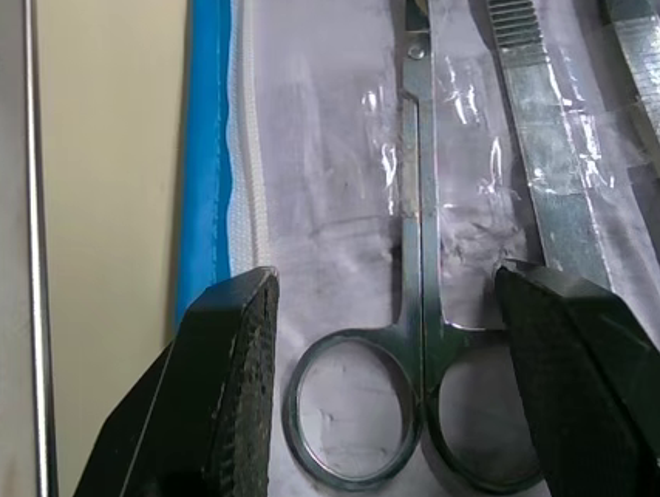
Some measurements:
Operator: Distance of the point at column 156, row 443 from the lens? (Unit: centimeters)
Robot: Close to 6.2 cm.
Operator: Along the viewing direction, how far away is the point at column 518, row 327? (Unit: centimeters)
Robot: Depth: 8.6 cm.
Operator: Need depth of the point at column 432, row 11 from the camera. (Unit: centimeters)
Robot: It's about 12.7 cm away.
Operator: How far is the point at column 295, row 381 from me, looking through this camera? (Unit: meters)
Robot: Estimated at 0.104 m.
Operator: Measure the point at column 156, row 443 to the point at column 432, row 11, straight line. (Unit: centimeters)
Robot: That's roughly 10.3 cm.
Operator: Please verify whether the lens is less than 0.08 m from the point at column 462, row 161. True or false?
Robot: false
